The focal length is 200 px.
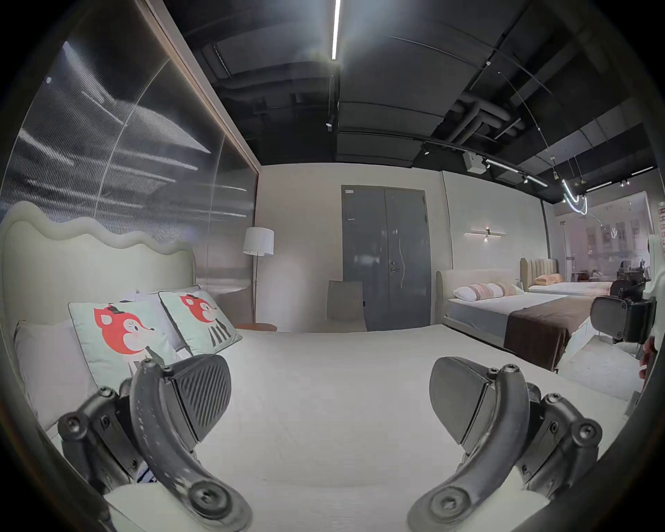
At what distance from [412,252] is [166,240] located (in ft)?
10.185

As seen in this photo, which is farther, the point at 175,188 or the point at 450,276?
the point at 450,276

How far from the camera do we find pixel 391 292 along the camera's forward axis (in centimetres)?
293.2

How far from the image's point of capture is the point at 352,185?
2988 millimetres

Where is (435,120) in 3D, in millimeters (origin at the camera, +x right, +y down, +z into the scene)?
(1287, -1826, 1812)

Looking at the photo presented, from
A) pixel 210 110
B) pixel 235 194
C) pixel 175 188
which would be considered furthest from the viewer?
pixel 235 194

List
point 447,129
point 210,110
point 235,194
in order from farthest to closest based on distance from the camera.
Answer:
point 447,129 > point 235,194 > point 210,110

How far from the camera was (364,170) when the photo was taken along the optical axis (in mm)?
3007

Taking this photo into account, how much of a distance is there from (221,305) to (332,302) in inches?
47.78

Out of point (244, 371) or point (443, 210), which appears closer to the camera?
point (244, 371)

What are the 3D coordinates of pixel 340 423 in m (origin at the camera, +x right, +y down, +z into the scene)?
(0.022, 0.431, 0.427)

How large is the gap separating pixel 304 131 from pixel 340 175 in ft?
3.815

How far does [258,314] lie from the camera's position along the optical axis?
2755 millimetres

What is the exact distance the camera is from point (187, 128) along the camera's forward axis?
3.625 feet

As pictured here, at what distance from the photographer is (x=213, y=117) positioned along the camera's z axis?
1445mm

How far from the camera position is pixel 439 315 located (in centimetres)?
281.4

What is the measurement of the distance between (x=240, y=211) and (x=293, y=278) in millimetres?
1224

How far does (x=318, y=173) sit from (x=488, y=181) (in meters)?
3.550

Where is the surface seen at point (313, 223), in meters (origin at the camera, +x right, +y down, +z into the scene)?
(-0.300, -0.637, 2.931)

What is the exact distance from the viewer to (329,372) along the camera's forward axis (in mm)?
744

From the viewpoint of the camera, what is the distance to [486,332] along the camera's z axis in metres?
1.687

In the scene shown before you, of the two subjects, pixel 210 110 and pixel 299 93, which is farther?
pixel 299 93

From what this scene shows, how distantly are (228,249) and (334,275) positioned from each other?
1521 mm
